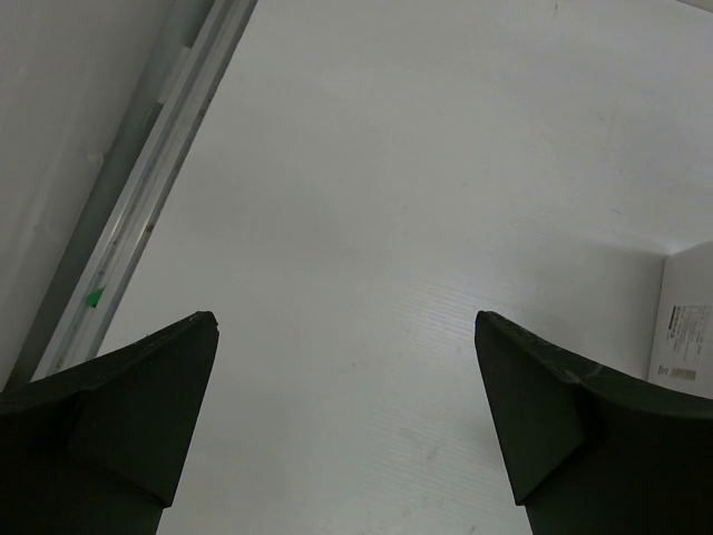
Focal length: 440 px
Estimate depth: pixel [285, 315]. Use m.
0.368 m
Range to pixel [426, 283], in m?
0.385 m
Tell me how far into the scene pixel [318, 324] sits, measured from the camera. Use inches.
14.5 in
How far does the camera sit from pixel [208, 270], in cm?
37.0 cm
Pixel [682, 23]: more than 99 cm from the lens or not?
No
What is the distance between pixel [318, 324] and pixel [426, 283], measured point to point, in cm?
10.1 cm
